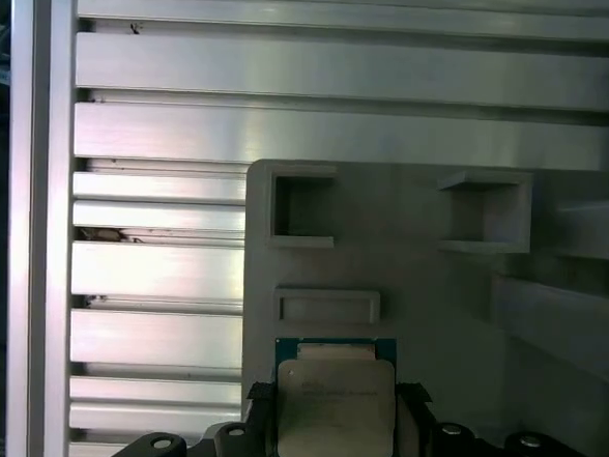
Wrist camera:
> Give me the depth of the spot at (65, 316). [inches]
9.3 inches
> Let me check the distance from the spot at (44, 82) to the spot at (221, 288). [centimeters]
15.6 centimeters
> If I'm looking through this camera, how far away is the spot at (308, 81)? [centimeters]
23.6 centimeters
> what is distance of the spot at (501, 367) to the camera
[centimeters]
23.0 centimeters
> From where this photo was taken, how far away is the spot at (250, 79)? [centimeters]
23.6 centimeters
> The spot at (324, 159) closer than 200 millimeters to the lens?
No
